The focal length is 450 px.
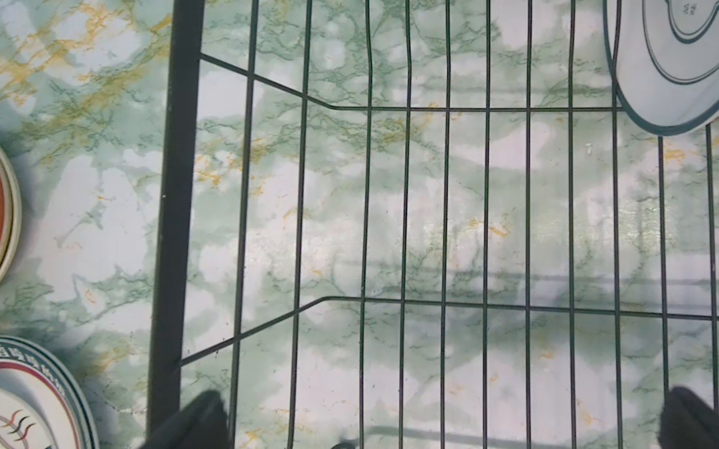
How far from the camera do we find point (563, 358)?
27.8cm

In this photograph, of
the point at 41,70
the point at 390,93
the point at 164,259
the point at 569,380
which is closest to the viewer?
the point at 164,259

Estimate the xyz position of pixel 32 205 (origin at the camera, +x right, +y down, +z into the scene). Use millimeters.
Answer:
(-255, -18, 403)

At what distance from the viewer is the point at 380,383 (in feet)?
1.038

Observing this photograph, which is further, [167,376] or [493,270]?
[493,270]

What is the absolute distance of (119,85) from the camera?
0.379m

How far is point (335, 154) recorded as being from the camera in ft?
1.061

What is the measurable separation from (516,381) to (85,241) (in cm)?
33.7

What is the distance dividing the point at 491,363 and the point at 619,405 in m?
0.080

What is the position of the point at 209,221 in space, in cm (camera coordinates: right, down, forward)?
(-10.7, -0.4, 35.6)

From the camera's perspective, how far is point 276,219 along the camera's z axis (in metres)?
0.339

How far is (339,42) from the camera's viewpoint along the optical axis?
321 millimetres

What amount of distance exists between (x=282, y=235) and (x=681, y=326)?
0.881 feet

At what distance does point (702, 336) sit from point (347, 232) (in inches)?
9.20

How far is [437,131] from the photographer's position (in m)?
0.299

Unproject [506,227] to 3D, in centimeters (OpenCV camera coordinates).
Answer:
(9.9, 0.1, 28.6)

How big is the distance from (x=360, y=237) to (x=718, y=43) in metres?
0.230

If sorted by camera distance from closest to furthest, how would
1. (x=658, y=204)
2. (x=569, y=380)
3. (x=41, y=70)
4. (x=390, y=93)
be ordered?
(x=658, y=204) → (x=569, y=380) → (x=390, y=93) → (x=41, y=70)

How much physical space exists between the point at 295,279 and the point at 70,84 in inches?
9.60

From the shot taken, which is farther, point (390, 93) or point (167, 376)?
point (390, 93)

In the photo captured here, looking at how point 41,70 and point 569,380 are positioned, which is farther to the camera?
point 41,70

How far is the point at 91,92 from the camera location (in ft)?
1.268

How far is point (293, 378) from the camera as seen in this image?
0.335m
